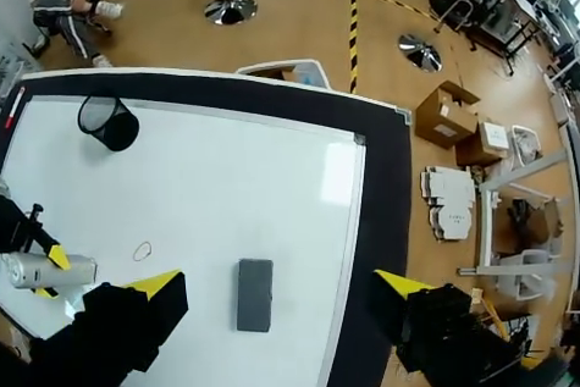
The eraser is approximately forty-nine millimetres in width.
